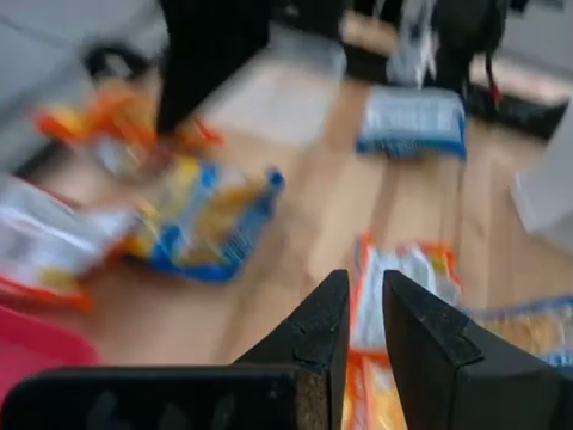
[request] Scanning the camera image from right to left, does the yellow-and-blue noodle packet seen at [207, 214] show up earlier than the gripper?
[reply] No.
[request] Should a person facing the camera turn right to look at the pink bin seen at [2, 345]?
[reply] Yes.
